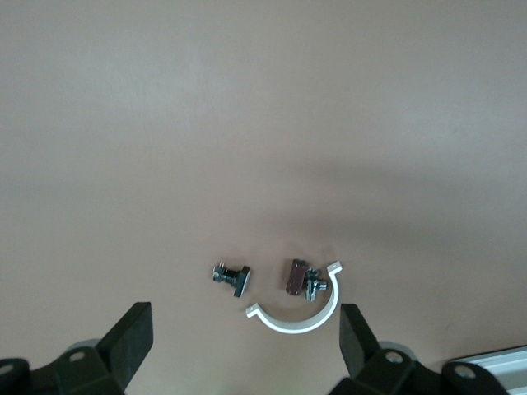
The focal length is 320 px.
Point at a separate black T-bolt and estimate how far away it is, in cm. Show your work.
Location: (232, 277)
Opposite edges: (213, 272), (245, 283)
Span in pixels = √((245 - 213)² + (283 - 272)²) = 34 px
True span ≈ 6.2 cm
Depth = focal length × true span / span in pixels = 320 × 6.2 / 34 = 58.4 cm
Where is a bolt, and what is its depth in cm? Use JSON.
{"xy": [312, 285], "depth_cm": 58.9}
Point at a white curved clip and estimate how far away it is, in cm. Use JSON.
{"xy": [303, 327], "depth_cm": 61.0}
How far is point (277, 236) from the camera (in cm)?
58.5
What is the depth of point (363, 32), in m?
0.51
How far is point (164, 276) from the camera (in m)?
0.60
